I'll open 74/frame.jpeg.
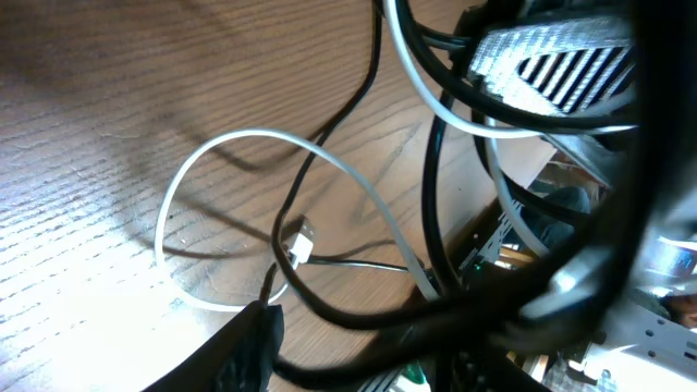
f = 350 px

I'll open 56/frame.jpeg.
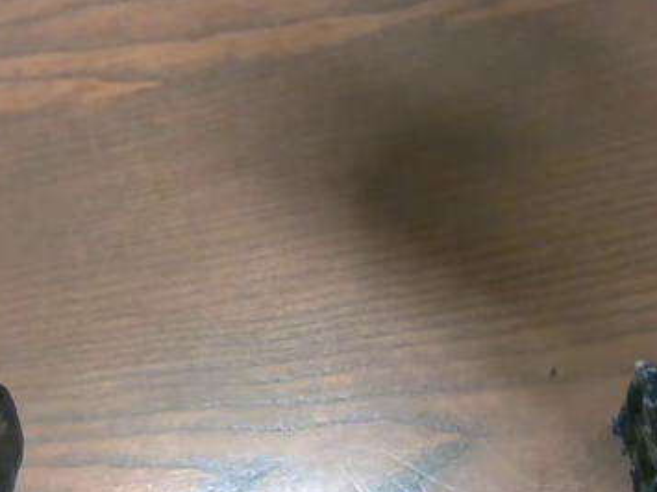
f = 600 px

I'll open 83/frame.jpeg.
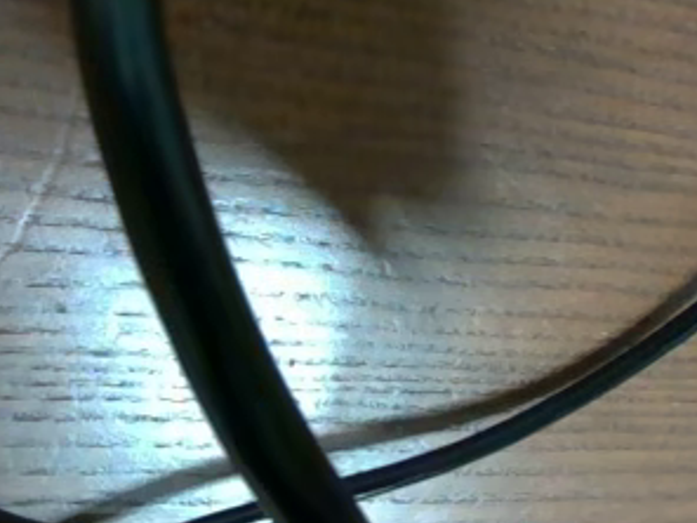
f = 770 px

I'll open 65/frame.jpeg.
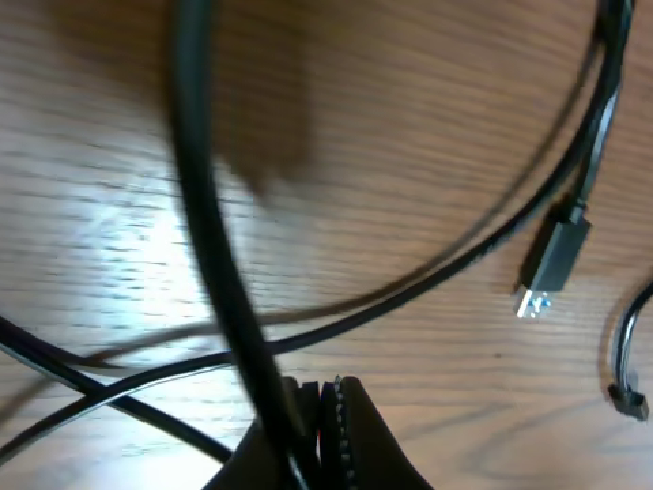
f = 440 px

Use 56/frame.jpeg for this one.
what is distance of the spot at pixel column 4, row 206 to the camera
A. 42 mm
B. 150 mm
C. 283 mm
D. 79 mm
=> C
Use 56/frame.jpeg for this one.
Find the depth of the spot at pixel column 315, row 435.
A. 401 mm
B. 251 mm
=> B
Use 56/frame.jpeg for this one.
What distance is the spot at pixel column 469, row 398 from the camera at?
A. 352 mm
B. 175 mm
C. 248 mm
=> C
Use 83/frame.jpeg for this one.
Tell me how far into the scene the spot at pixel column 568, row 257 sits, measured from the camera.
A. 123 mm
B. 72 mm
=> A
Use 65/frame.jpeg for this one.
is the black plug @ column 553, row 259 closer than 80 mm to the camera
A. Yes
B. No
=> B
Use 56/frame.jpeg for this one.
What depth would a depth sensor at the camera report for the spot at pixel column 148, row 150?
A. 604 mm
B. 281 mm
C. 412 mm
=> B
